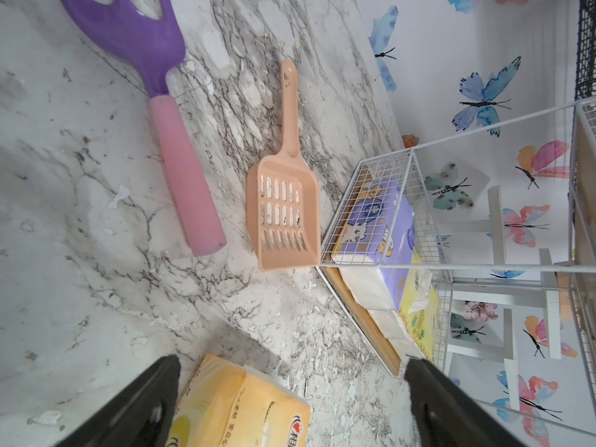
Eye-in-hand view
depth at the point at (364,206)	12.6 in
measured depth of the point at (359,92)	16.3 in
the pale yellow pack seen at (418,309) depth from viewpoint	13.9 in
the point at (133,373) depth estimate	5.9 in
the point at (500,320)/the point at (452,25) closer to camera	the point at (452,25)
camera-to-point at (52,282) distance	5.0 in
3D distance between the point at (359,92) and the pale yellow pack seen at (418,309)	12.8 in
